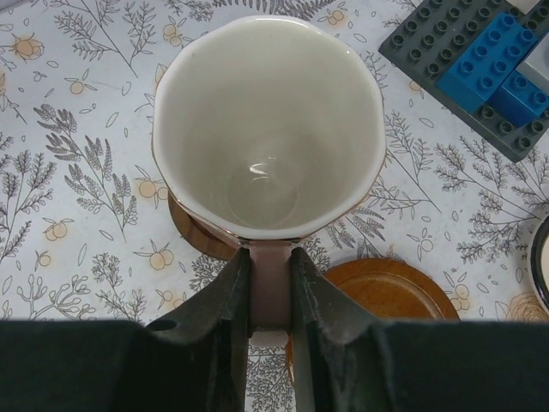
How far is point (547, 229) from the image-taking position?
0.775 feet

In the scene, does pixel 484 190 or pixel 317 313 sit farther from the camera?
pixel 484 190

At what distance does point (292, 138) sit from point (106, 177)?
0.14 meters

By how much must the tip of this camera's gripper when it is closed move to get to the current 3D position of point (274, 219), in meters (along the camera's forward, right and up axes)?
(0.034, 0.001, 0.013)

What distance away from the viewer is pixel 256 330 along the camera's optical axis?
124mm

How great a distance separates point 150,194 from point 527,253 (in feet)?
0.80

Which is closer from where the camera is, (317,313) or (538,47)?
(317,313)

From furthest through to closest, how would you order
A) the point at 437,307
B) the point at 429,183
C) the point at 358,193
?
the point at 429,183 > the point at 437,307 > the point at 358,193

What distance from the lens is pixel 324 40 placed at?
0.451 ft

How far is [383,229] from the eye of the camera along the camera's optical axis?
247 mm

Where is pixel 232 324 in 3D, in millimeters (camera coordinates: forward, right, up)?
(74, -8, -24)

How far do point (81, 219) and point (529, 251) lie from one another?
0.29m

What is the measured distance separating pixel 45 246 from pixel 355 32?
0.26 meters

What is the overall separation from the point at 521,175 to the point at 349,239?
134 millimetres

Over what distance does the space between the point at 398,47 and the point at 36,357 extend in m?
0.29

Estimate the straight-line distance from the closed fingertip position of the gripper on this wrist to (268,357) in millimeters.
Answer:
105

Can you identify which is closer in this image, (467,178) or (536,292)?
(536,292)

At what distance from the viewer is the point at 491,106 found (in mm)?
258

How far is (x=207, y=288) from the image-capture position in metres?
0.10

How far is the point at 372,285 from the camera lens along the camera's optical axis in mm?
228

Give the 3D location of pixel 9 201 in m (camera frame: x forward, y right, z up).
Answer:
(0.236, -0.171, 0.003)

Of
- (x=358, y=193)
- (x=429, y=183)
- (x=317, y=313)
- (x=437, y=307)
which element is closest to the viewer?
(x=317, y=313)

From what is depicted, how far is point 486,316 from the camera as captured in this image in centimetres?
23.8

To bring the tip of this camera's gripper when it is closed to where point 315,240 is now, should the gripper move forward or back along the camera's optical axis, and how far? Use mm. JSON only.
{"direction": "forward", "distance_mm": 93}

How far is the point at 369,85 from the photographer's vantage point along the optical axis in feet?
0.44

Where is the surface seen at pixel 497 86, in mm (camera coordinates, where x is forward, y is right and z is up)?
(241, 146, 78)

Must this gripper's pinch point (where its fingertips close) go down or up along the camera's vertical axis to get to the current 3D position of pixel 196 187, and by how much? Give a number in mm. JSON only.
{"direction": "up", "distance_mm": 27}
